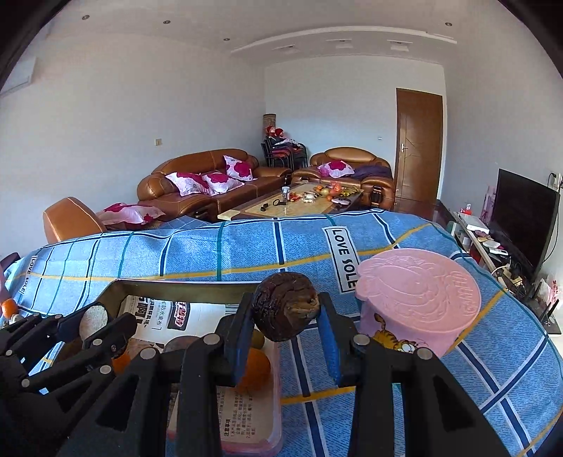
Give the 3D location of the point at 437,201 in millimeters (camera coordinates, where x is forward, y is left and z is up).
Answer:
(3343, -2954, 788)

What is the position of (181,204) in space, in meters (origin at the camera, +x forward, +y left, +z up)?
(1.778, 0.928, 0.338)

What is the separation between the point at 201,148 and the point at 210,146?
192 millimetres

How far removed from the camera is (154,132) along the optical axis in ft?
6.778

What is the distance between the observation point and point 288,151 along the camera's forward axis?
353.9 centimetres

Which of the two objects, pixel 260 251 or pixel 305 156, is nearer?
pixel 260 251

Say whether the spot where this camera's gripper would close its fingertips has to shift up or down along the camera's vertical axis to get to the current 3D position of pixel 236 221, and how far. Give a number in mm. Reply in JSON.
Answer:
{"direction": "up", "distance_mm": 67}

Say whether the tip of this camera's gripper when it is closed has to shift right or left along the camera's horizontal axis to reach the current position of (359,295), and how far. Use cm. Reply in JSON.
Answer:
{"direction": "right", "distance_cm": 5.0}

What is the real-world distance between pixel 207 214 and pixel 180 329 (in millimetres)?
1894

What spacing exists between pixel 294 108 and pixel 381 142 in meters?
1.818

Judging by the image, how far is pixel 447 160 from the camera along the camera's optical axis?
283.8 cm

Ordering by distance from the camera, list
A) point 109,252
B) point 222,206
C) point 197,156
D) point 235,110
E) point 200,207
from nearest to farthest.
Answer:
point 109,252
point 200,207
point 222,206
point 197,156
point 235,110

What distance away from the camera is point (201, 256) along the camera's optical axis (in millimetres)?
264

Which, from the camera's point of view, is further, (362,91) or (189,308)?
(362,91)

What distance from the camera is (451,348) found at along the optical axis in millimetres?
142

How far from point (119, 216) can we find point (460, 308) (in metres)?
1.592

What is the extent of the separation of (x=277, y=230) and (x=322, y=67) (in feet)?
14.707

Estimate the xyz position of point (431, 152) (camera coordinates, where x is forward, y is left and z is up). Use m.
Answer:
(3.034, -2.705, 1.640)

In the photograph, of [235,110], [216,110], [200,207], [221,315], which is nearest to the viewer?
[221,315]

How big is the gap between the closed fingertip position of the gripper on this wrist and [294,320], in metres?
0.028

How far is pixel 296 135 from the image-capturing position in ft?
12.890

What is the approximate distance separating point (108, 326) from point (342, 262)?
0.244 metres

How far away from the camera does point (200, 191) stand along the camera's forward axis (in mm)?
2089

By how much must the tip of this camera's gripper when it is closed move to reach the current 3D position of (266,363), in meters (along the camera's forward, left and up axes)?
(0.014, 0.014, -0.054)

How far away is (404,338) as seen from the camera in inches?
4.44

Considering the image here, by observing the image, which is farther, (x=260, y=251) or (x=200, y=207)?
(x=200, y=207)

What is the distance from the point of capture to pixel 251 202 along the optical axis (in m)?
1.735
